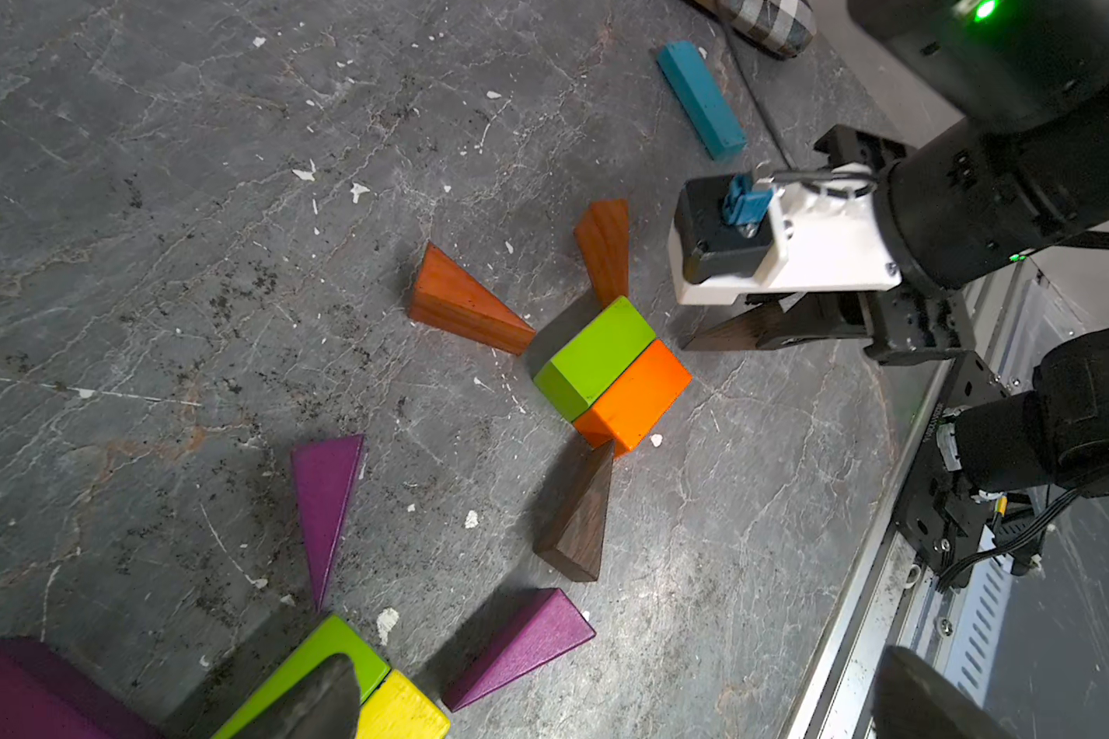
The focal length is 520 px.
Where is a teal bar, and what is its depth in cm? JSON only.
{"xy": [701, 101], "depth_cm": 39.1}
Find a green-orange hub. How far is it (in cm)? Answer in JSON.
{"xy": [600, 353], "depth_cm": 26.8}
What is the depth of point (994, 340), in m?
0.499
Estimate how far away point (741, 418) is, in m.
0.335
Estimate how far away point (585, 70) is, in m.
0.368
